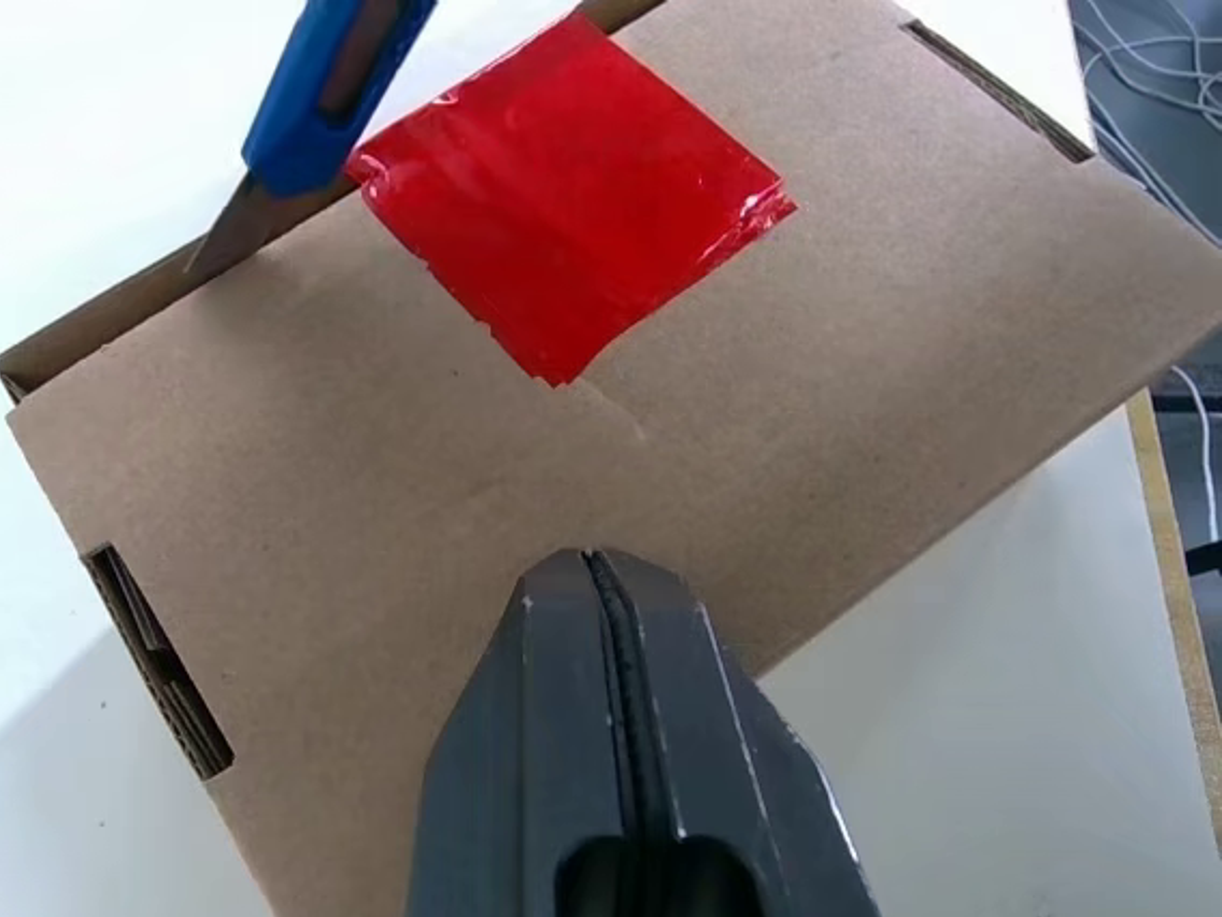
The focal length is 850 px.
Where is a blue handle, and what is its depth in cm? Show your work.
Pixel: (297, 149)
Opposite edges: (282, 56), (373, 108)
Size in the image = sqrt((373 - 282)^2 + (108 - 56)^2) = 105 px
True size: about 1.3 cm
Depth = focal length * true size / size in the image = 850 * 1.3 / 105 = 10.5 cm
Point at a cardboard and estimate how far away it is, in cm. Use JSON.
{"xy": [321, 474], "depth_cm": 11.4}
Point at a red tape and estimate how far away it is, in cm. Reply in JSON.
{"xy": [564, 192], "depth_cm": 13.1}
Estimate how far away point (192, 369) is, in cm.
12.3
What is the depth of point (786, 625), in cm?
10.3
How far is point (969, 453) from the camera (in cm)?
10.8
